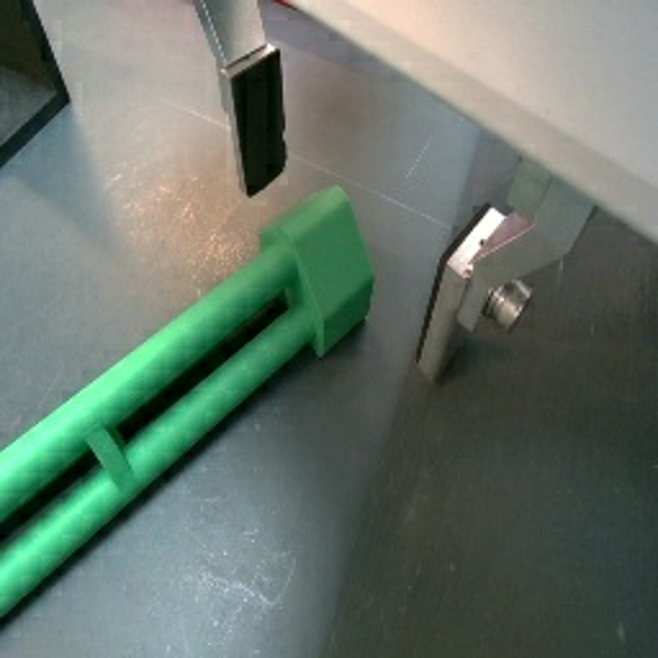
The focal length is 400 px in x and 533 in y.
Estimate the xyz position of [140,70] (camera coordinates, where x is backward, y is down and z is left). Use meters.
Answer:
(-0.232, -0.113, 0.106)

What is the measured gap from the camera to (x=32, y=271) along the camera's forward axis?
0.551ft

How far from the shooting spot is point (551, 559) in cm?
8.0

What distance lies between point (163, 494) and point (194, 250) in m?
0.081

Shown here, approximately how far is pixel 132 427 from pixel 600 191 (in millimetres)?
141

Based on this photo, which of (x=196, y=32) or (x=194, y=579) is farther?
(x=196, y=32)

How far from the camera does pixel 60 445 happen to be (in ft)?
0.359

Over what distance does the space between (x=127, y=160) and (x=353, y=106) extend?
122mm

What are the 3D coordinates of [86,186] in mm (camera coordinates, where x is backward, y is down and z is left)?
(-190, -51, 113)

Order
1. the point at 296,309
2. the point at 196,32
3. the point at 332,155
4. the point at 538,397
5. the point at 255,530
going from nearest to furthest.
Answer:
the point at 538,397 < the point at 255,530 < the point at 296,309 < the point at 332,155 < the point at 196,32

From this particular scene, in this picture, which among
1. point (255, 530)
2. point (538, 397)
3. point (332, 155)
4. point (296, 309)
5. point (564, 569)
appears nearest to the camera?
point (564, 569)

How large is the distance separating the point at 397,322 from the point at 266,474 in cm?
7.0

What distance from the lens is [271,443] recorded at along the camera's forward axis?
0.464 feet

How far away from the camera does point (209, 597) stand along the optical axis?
120 millimetres

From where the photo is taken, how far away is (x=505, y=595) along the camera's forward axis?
8.3 cm

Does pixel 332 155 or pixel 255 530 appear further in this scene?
pixel 332 155

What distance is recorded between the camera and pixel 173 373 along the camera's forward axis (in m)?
0.128

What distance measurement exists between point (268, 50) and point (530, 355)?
0.119 metres

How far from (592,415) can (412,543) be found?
49mm

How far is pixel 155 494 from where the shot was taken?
13.3 centimetres

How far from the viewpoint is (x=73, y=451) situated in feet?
0.367

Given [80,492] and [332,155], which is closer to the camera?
[80,492]

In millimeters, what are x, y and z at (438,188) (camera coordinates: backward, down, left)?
(-201, -53, -59)
